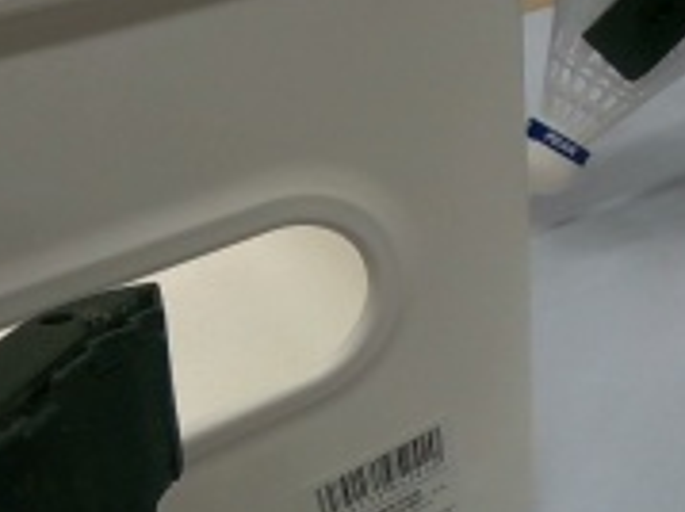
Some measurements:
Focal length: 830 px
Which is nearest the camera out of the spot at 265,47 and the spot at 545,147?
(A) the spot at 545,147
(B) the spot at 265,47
(B)
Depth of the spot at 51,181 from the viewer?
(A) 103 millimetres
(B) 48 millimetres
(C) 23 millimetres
(A)
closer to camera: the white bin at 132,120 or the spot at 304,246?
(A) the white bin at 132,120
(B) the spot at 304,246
(A)
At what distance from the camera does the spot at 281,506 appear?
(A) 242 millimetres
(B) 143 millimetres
(B)
